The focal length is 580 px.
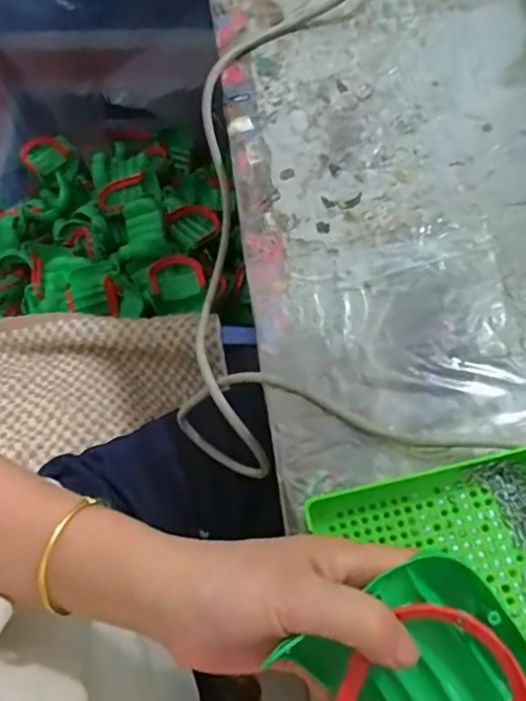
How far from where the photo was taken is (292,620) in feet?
0.82

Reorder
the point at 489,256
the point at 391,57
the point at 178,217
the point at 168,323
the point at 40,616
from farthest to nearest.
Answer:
the point at 178,217
the point at 168,323
the point at 391,57
the point at 489,256
the point at 40,616

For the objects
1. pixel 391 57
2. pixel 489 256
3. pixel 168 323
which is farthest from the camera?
pixel 168 323

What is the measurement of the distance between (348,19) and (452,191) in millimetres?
179

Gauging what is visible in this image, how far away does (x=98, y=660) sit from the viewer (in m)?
0.35

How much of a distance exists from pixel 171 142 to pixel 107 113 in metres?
0.13

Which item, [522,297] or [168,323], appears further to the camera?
[168,323]

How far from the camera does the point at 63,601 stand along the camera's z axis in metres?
0.29

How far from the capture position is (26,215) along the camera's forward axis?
41.30 inches

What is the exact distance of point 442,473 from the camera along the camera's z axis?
375mm

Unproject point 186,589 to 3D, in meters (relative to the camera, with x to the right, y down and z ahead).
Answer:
(-0.034, 0.106, 0.264)

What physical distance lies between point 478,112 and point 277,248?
0.19m

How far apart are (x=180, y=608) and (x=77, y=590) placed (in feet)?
0.19

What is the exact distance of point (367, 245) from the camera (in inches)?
17.12

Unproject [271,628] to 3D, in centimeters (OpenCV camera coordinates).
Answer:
(0.4, 11.9, 25.5)

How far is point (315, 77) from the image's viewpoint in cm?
47.1

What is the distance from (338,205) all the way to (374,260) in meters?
0.05

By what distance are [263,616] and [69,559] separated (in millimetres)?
97

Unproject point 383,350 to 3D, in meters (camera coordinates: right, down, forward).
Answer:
(0.085, -0.001, 0.411)

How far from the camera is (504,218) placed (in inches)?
17.08

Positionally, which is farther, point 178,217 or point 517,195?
point 178,217

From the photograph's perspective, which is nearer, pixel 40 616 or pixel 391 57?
pixel 40 616

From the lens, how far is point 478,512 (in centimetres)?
36.9
